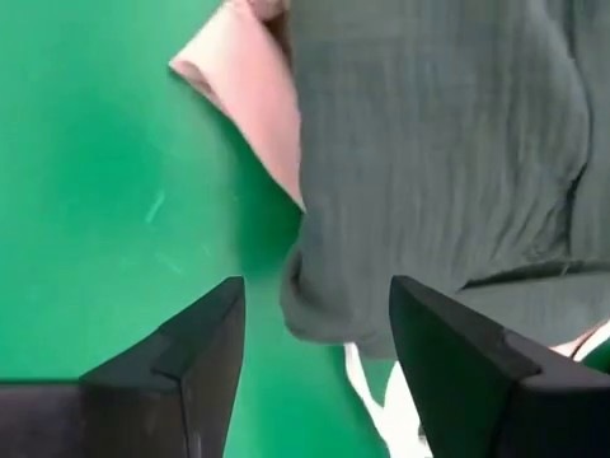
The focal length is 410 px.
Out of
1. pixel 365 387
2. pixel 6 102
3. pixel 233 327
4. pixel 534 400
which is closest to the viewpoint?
pixel 534 400

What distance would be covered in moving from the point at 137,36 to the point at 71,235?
0.098 m

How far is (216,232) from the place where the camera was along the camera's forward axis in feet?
0.703

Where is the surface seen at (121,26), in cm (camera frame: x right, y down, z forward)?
(-8.3, -9.2, 18.0)

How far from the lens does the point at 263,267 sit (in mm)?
228

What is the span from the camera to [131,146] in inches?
7.54

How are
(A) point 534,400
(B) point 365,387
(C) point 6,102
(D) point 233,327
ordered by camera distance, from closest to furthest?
(A) point 534,400 → (D) point 233,327 → (C) point 6,102 → (B) point 365,387

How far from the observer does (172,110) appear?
195 millimetres

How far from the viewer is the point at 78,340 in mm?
199

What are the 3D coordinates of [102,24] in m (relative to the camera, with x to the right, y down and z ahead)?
(-0.090, -0.091, 0.178)

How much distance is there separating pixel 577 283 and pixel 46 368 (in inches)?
10.86

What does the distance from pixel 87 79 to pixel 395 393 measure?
0.237 meters

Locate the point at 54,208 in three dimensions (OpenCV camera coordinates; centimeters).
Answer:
(-11.7, -1.0, 18.4)

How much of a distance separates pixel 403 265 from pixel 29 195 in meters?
0.170

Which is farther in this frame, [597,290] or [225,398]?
[597,290]

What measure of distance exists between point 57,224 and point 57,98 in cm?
5.7

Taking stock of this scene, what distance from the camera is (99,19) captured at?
177mm

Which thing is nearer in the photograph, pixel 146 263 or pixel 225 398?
pixel 225 398

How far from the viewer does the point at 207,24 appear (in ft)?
0.602

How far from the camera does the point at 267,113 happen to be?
0.616ft

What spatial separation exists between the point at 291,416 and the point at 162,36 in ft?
0.731

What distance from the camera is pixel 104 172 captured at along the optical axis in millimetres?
189

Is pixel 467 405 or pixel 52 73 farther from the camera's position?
pixel 52 73
